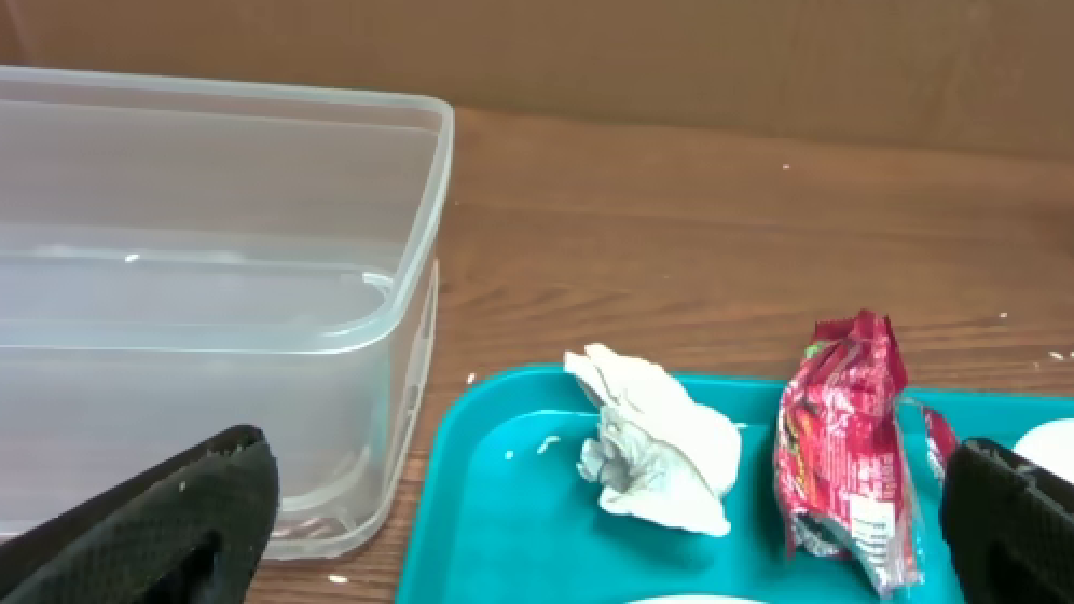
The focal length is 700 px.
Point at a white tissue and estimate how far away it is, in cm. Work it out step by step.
Position in the image: (661, 456)
Edge pixels: (632, 515), (661, 369)
Apparent span = √((661 - 632)² + (515 - 369)²) = 149 px
Actual span ≈ 5.7 cm
Distance from the camera = focal length · actual span / apparent span = 700 · 5.7 / 149 = 26.8 cm
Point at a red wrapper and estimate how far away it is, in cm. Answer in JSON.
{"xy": [842, 482], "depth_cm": 28.2}
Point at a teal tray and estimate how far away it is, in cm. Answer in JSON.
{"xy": [516, 540], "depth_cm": 26.1}
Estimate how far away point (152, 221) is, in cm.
36.6
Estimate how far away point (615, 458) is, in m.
0.27
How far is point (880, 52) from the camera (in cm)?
60.0
